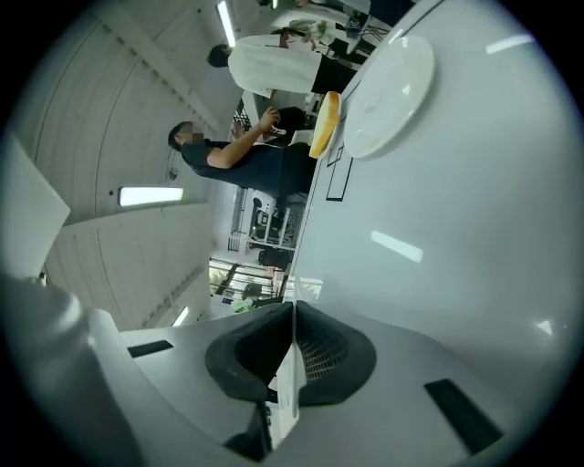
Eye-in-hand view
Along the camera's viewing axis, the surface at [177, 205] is 80.4 inches out.
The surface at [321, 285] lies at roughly 7.5 inches from the camera.
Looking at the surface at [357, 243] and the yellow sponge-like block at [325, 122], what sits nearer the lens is the surface at [357, 243].
